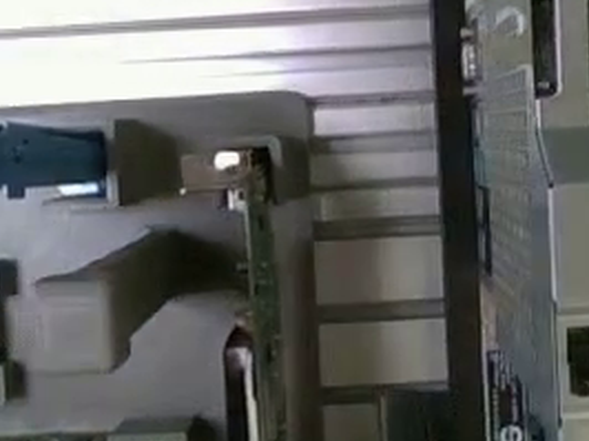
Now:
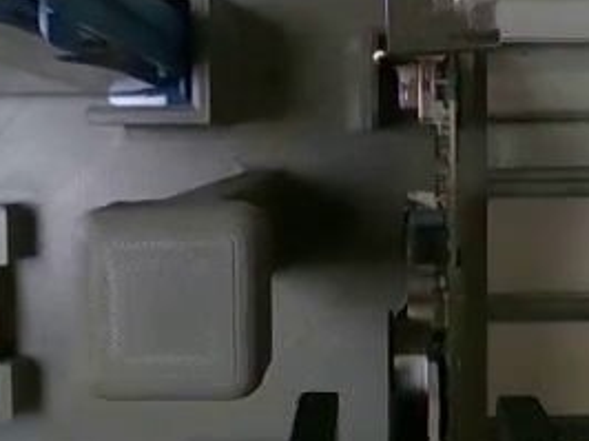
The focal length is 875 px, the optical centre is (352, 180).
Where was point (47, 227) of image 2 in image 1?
[23, 275]
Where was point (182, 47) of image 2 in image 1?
[99, 162]
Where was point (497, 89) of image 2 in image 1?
[318, 168]
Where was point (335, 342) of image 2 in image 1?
[218, 342]
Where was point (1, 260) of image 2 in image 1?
out of view
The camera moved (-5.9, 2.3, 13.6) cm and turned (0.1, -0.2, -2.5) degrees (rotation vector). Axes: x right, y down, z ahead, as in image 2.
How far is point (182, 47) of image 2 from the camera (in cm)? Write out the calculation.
Same point in image 1: (99, 162)
Lens distortion: small
With the camera's turn undone = (99, 162) rotated by (-0.1, 0.2, 2.5) degrees = (103, 153)
Shift in y = 153 − 47 = 106 px
Pixels from centre = 153 − 180 = -27 px
Depth = (focal length × move down − pixels from centre × move ahead) / shift = (875 × 2.3 − (-27) × 13.6) / 106 = (2012.5 − (-367.2)) / 106 = 2379.7 / 106 = 22.4 cm
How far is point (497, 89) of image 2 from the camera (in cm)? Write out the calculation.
Same point in image 1: (318, 168)
Lens distortion: small
With the camera's turn undone = (318, 168) rotated by (-0.1, 0.2, 2.5) degrees = (322, 168)
Shift in x = 322 − 497 = -175 px
Pixels from centre = 322 − 352 = -30 px
Depth = (focal length × move right − pixels from centre × move ahead) / shift = (875 × (-5.9) − (-30) × 13.6) / (-175) = (-5162.5 − (-408)) / (-175) = -4754.5 / (-175) = 27.2 cm
